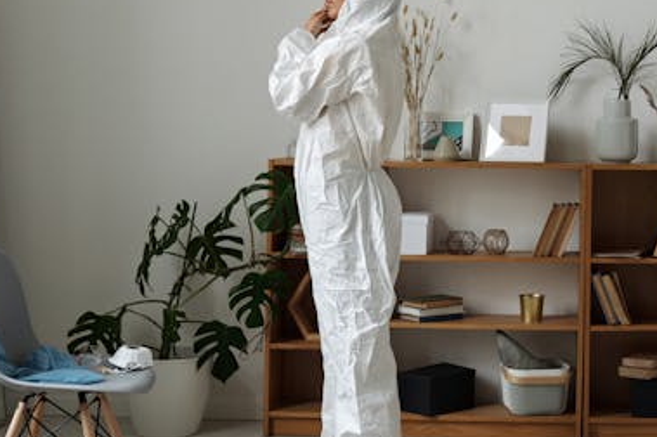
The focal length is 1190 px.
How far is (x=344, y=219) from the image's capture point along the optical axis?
3519 millimetres

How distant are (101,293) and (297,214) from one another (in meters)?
0.98

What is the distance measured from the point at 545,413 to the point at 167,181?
178 cm

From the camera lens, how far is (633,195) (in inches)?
182

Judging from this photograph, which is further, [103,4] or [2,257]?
[103,4]

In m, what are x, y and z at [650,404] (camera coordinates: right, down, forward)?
(1.21, 0.70, 4.38)

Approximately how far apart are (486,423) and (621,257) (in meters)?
0.81

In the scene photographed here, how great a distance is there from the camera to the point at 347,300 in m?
3.54

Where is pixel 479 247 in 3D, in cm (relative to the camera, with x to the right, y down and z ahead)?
(59, 11, 464)

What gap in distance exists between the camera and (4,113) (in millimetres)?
4974

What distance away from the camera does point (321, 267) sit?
3577 mm

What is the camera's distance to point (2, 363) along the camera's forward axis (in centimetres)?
343

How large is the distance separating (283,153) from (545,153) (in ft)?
3.46

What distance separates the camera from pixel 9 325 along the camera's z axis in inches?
141

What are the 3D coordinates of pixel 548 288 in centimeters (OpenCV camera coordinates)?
(88, 28, 469)

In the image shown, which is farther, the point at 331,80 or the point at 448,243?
the point at 448,243

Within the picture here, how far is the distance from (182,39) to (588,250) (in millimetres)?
1833

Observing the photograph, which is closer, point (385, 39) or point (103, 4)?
point (385, 39)

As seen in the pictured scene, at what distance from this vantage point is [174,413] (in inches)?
179

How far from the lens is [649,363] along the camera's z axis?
14.4 ft

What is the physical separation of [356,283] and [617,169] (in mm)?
1354
